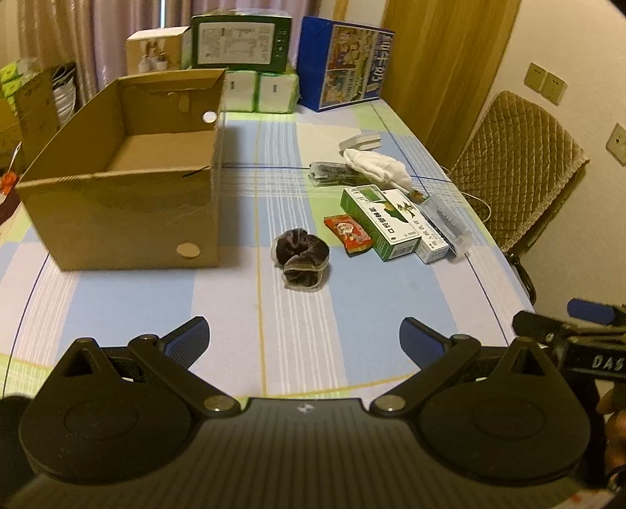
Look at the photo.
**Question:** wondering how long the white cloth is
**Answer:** ~120 mm.

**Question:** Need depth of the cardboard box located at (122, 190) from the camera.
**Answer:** ~212 mm.

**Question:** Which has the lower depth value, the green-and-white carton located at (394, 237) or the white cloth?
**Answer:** The green-and-white carton.

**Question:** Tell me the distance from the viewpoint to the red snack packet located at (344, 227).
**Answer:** ~370 mm.

